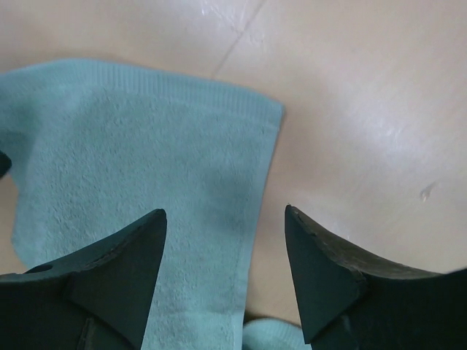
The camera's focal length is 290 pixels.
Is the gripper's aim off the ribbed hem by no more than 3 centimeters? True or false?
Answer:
false
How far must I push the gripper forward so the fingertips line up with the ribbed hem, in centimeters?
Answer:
6.6
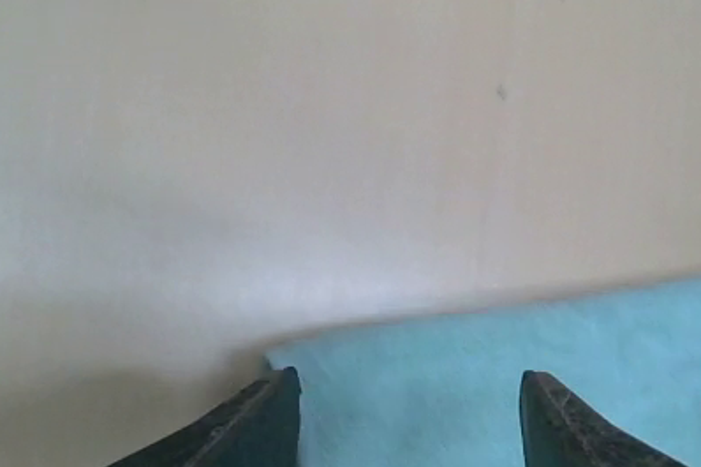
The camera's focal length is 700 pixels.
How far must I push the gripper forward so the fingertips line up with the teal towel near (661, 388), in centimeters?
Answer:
6.5
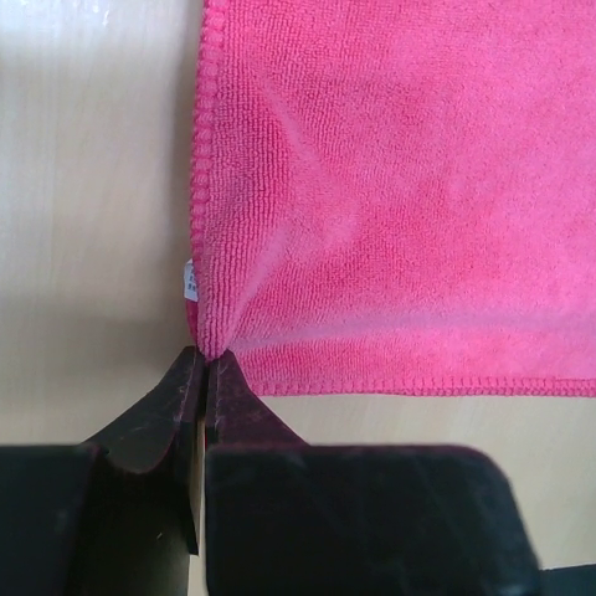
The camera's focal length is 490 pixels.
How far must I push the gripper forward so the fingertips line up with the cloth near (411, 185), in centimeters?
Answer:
4.1
